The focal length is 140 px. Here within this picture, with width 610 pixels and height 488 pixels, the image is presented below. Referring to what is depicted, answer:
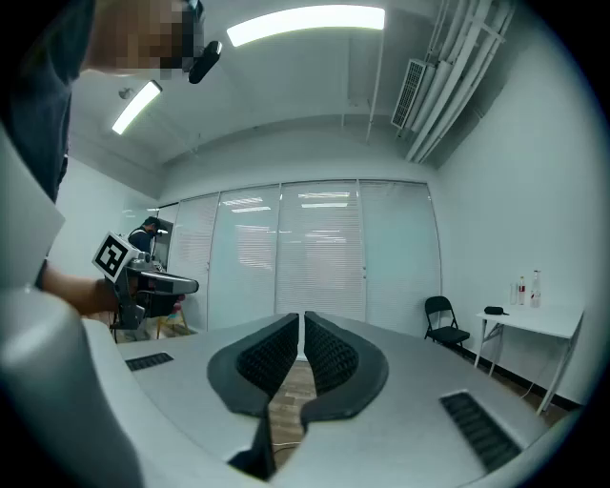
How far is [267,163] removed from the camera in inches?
85.01

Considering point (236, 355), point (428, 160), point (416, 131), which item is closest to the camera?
point (236, 355)

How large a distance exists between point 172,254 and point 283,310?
236.2 centimetres

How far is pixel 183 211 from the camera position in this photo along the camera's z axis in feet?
7.646

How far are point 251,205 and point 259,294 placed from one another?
1.300 meters

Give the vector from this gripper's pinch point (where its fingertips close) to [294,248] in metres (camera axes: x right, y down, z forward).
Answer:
(-0.116, 0.035, 1.735)

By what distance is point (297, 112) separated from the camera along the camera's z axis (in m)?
1.772

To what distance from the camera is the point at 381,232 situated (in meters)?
1.716

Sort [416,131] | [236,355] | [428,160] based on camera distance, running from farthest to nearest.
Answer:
1. [428,160]
2. [416,131]
3. [236,355]

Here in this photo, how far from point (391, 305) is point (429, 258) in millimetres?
810

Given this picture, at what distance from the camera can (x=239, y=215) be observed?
6.785 ft

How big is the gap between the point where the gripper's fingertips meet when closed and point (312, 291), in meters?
1.695

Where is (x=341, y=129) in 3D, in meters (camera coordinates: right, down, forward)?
(0.653, -1.926, 2.060)

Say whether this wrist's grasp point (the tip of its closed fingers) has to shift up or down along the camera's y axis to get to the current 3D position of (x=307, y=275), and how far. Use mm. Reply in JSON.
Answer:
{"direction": "down", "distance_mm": 374}

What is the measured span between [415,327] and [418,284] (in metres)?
0.565

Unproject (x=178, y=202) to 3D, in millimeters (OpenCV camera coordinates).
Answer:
(-2604, -813, 2397)

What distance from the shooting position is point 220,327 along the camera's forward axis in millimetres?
1774

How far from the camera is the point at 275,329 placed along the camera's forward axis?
0.265 ft

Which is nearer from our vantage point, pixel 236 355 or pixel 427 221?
pixel 236 355

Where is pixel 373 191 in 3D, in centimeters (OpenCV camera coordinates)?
(96.9, -70.2, 183.4)

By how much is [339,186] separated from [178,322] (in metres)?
3.248

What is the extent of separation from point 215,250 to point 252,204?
903 mm

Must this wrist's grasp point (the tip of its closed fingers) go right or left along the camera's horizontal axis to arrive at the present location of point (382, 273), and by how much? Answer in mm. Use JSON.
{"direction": "right", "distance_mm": 980}

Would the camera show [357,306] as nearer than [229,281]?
Yes

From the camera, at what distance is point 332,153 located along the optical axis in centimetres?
201.2

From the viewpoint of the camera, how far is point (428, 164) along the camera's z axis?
1745 millimetres
